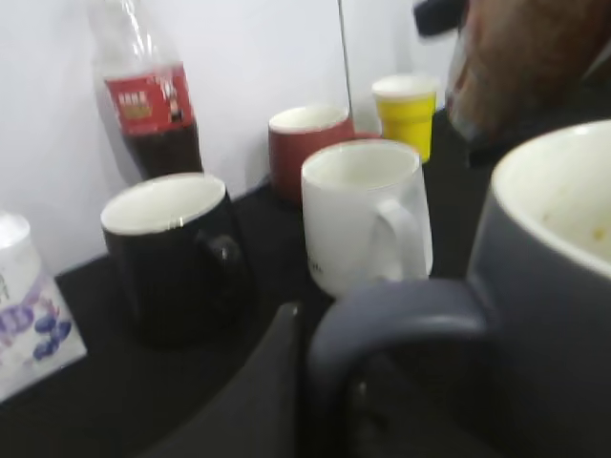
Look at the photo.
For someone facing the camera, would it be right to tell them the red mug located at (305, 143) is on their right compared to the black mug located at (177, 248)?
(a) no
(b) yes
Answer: (a) no
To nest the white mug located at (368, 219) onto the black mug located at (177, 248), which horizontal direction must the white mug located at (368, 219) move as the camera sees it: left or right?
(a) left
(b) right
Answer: (a) left
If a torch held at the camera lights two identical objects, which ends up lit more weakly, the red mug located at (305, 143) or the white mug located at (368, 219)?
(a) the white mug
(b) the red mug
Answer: (b) the red mug
